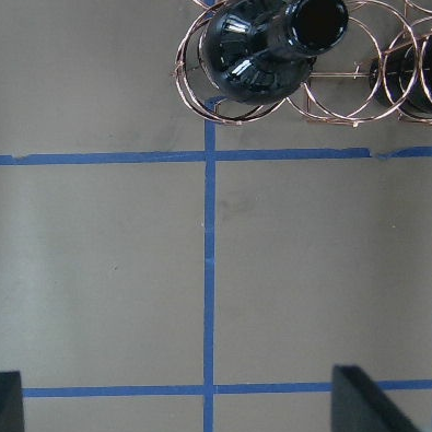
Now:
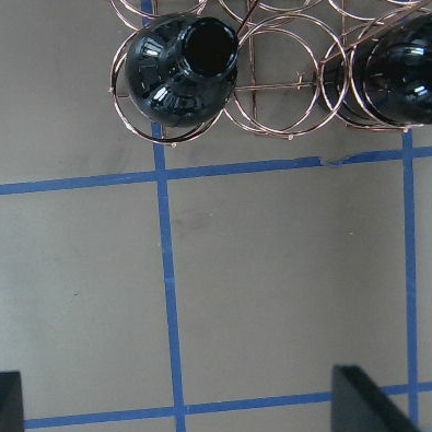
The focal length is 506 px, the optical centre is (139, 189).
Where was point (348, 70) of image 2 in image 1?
[418, 61]
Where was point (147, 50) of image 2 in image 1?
[229, 26]
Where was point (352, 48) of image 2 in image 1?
[424, 39]
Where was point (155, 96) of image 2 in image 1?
[234, 71]
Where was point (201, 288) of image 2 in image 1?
[241, 270]
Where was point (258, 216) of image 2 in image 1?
[303, 203]
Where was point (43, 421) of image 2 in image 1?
[74, 390]
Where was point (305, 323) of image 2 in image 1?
[340, 312]
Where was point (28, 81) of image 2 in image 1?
[86, 53]
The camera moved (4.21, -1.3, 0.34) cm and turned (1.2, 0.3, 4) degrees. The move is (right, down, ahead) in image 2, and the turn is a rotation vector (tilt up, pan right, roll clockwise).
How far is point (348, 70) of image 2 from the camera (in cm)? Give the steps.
Same point in image 1: (418, 61)
Lens distortion: small
Corrected for the turn = (418, 61) rotated by (-1.2, -0.3, -4) degrees = (404, 54)
Parallax in x = 404 − 348 = 56 px
Pixels from centre = 404 − 139 = 265 px
Depth = (focal length × move right − pixels from centre × move ahead) / parallax = (506 × 4.21 − 265 × 0.34) / 56 = (2130.26 − 90.1) / 56 = 2040.16 / 56 = 36.4 cm
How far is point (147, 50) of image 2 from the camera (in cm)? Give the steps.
Same point in image 1: (229, 26)
Lens distortion: small
Corrected for the turn = (229, 26) rotated by (-1.2, -0.3, -4) degrees = (215, 32)
Parallax in x = 215 − 147 = 68 px
Pixels from centre = 215 − 139 = 76 px
Depth = (focal length × move right − pixels from centre × move ahead) / parallax = (506 × 4.21 − 76 × 0.34) / 68 = (2130.26 − 25.84) / 68 = 2104.42 / 68 = 30.9 cm
